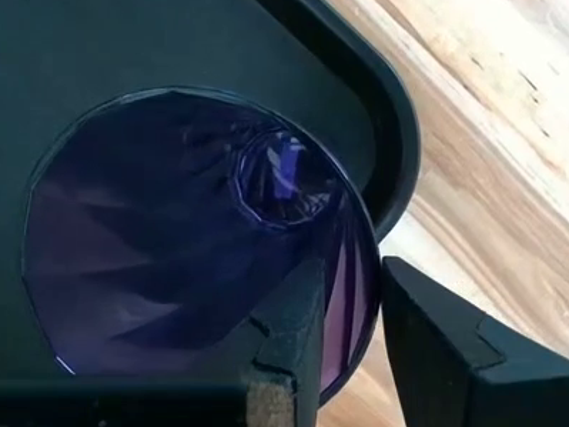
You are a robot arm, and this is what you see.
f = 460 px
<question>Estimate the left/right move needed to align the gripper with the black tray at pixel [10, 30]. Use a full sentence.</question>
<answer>Centering the tool tip on the black tray calls for a sideways translation of 18 centimeters left.</answer>
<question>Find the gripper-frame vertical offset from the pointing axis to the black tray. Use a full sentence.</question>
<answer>In the gripper frame, the vertical correction needed to align with the black tray is 5 centimeters up.</answer>
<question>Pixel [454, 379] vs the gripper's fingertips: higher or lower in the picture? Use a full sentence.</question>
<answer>Pixel [454, 379] is lower in the picture.</answer>
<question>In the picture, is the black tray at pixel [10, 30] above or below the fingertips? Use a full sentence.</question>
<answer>In the picture, the black tray at pixel [10, 30] is above the fingertips.</answer>
